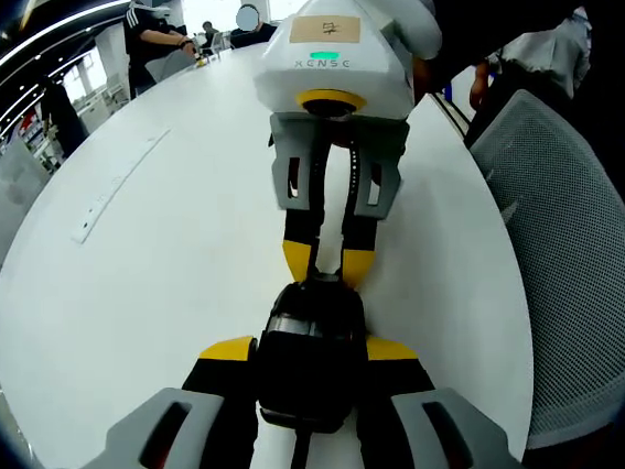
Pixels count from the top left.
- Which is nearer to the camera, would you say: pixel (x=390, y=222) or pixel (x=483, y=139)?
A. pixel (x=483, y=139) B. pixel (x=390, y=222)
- B
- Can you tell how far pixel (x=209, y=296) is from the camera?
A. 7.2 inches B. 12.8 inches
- A
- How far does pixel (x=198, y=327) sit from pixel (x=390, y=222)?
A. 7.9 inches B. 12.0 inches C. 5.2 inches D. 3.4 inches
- A
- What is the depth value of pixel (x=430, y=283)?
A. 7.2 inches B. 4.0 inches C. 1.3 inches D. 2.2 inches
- A
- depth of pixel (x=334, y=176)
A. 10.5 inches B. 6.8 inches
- A
